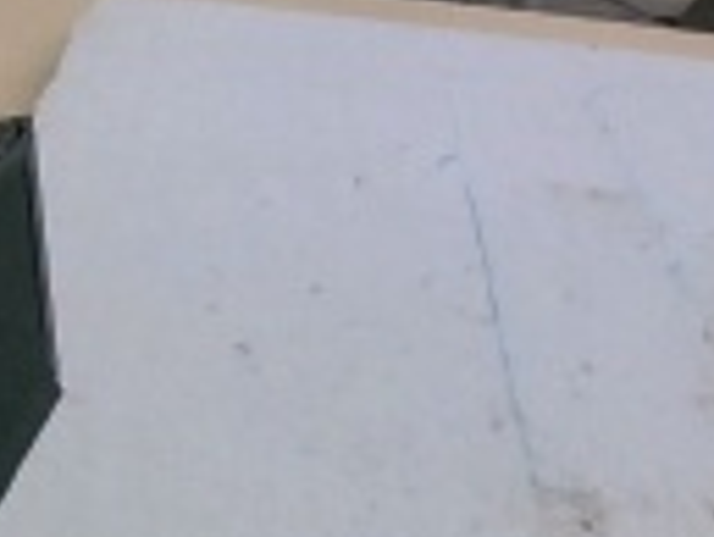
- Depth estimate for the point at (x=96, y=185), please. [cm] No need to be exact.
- 36 centimetres
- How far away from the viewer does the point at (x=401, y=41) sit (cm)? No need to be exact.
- 49 centimetres
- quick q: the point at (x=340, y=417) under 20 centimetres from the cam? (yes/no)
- No
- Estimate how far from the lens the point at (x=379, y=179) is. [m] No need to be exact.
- 0.38 metres
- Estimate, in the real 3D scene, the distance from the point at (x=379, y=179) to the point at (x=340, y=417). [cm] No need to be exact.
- 12 centimetres
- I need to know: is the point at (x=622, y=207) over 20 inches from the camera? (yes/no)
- No
